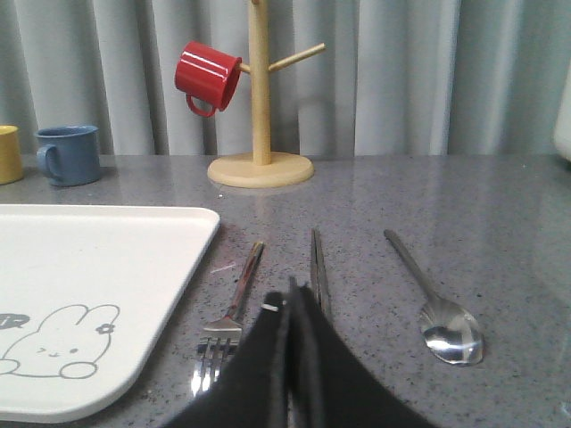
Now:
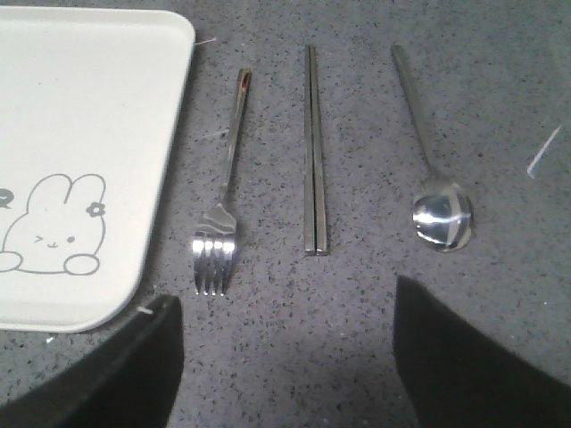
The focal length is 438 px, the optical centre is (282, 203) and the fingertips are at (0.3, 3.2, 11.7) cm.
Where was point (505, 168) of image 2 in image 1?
[506, 304]
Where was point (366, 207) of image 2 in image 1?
[373, 330]
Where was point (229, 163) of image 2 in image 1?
[240, 291]
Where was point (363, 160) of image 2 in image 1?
[367, 297]
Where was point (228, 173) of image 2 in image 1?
[238, 298]
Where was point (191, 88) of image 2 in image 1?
[211, 253]
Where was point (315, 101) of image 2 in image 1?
[320, 259]
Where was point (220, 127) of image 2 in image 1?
[234, 276]
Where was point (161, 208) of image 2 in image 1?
[168, 329]
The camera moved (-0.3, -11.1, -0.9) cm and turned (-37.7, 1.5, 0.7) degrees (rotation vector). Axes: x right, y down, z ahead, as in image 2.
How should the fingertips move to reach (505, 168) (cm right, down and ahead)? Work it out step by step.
In image 1: (506, 304)
Lens distortion: small
Corrected for the turn = (506, 304) rotated by (37.7, -1.5, -0.7) degrees = (507, -1)
Parallax in y = -1 − 168 = -169 px
Pixels from centre = -1 − 203 = -204 px
Depth = (focal length × move down − pixels from centre × move ahead) ÷ parallax = (438 × (-11.1) − (-204) × (-0.9)) ÷ (-169) = (-4861.8 − 183.6) ÷ (-169) = -5045.4 ÷ (-169) = 29.9 cm
Right of the camera ≈ 15.1 cm
Down from the camera ≈ -2.4 cm
Offset = (right, down, depth) − fingertips = (15.1, -2.4, 29.9) − (0.3, 3.2, 11.7) = (14.8, -5.6, 18.2) cm
Would the fingertips close on that exact spot? no
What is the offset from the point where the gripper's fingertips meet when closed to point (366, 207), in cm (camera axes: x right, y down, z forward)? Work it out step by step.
In image 1: (373, 330)
Lens distortion: small
Corrected for the turn = (373, 330) rotated by (37.7, -1.5, -0.7) degrees = (363, 29)
Parallax in y = 29 − 207 = -178 px
Pixels from centre = 29 − 203 = -174 px
Depth = (focal length × move down − pixels from centre × move ahead) ÷ parallax = (438 × (-11.1) − (-174) × (-0.9)) ÷ (-178) = (-4861.8 − 156.6) ÷ (-178) = -5018.4 ÷ (-178) = 28.2 cm
Right of the camera = (x − centre x) × depth ÷ focal length = (366 − 282) × 28.2 ÷ 438 = 5.4 cm
Down from the camera = (y − centre y) × depth ÷ focal length = (207 − 203) × 28.2 ÷ 438 = 0.3 cm
Offset = (right, down, depth) − fingertips = (5.4, 0.3, 28.2) − (0.3, 3.2, 11.7) = (5.1, -2.9, 16.5) cm
Would the fingertips close on that exact spot? no
